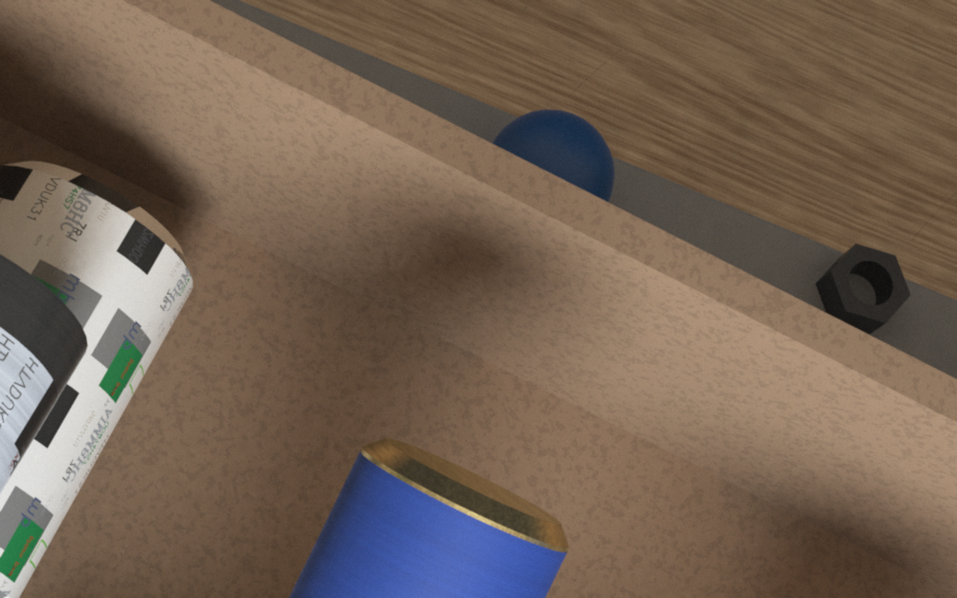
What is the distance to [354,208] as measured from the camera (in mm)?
471

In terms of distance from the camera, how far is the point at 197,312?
0.52m

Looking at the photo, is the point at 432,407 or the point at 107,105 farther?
the point at 432,407

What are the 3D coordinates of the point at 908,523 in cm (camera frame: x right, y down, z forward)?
(13.2, 6.9, 50.3)

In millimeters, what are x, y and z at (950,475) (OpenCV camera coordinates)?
(133, 50, 460)

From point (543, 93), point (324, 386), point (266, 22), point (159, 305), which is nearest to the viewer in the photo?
point (159, 305)

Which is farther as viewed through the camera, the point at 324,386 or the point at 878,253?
the point at 878,253

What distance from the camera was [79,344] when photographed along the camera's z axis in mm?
400

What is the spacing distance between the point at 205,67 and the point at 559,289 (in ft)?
0.38

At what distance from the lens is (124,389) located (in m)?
0.46

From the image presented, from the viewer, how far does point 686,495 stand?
53.2 centimetres

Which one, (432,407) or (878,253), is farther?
(878,253)

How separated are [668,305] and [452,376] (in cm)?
10.9

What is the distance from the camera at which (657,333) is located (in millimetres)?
459

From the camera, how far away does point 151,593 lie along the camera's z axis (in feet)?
1.60

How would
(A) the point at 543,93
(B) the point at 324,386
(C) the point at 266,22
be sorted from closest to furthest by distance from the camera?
(B) the point at 324,386 → (C) the point at 266,22 → (A) the point at 543,93

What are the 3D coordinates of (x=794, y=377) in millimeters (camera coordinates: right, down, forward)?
(86, 21, 446)

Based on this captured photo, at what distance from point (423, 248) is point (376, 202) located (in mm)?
23

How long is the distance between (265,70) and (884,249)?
1.14m

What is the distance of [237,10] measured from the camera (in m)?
0.56

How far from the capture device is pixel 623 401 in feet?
1.68

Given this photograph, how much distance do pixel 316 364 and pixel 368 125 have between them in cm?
12.0

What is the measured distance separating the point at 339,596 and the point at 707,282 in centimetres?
13.4
